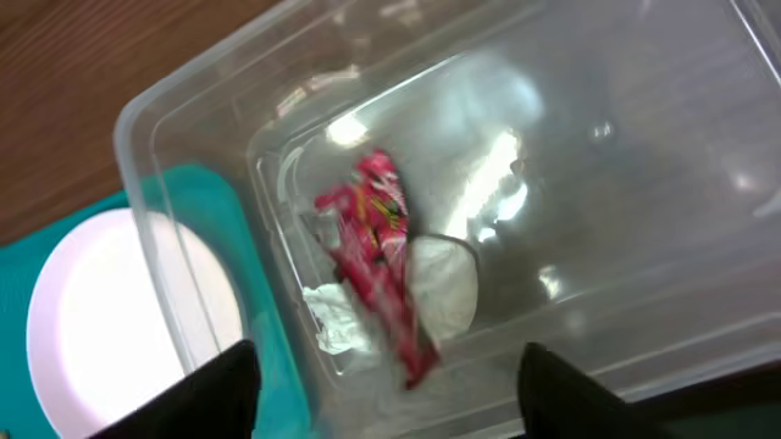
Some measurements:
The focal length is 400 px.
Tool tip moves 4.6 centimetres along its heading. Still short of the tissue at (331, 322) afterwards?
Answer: Yes.
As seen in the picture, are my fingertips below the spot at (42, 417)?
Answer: No.
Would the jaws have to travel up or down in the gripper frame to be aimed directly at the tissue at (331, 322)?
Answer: Down.
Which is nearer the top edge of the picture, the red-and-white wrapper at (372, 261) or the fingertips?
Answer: The red-and-white wrapper at (372, 261).
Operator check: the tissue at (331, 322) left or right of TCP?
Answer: Left.
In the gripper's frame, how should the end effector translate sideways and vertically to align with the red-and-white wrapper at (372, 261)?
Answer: Left: 0.009 metres, down: 0.049 metres.
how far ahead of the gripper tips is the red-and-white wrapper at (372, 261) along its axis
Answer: 0.129 metres.
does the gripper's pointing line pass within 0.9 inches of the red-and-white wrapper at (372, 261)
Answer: No.
